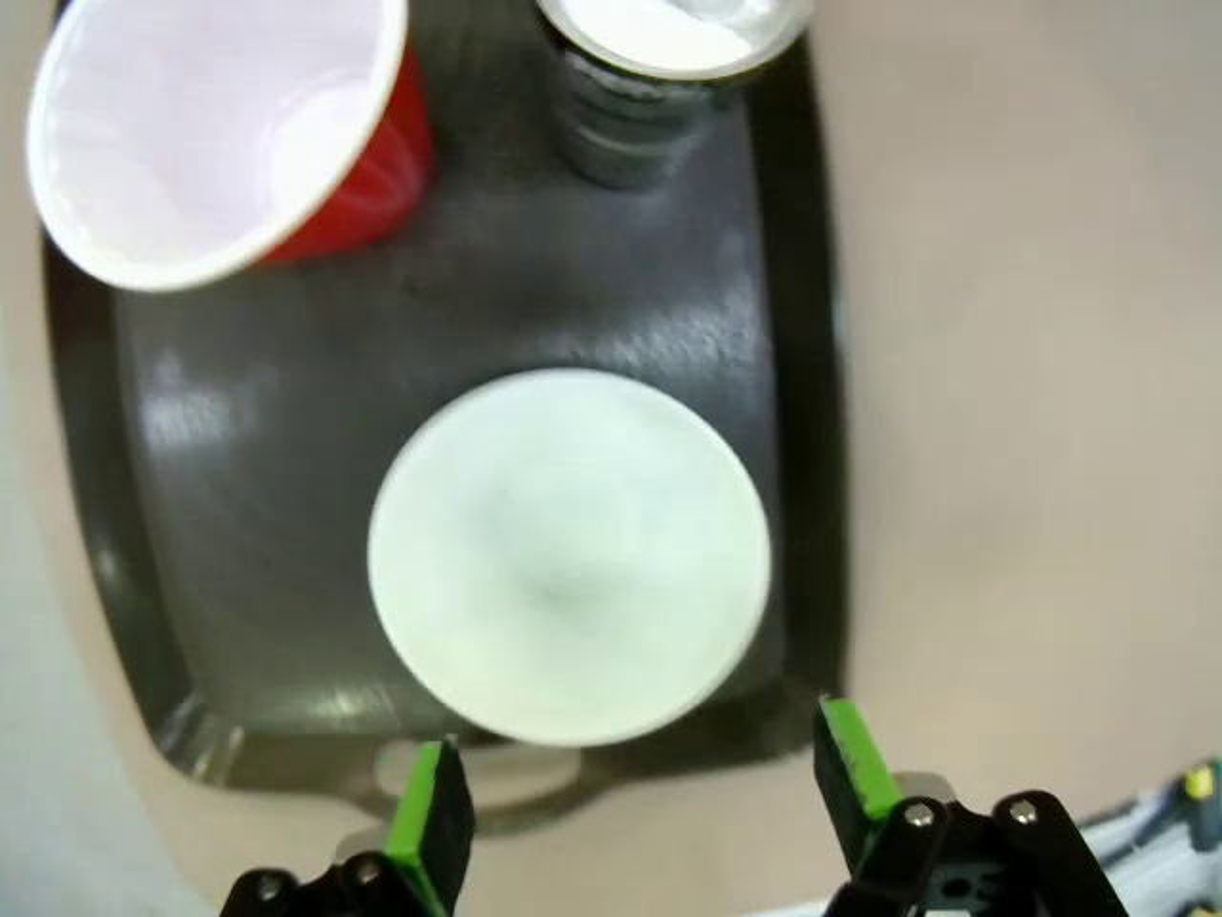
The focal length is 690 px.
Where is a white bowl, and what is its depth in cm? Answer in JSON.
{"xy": [569, 553], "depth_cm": 19.5}
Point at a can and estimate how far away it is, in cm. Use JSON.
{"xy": [642, 71], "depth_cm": 10.7}
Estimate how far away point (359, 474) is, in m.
0.237
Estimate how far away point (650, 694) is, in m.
0.201
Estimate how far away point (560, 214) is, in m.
0.220
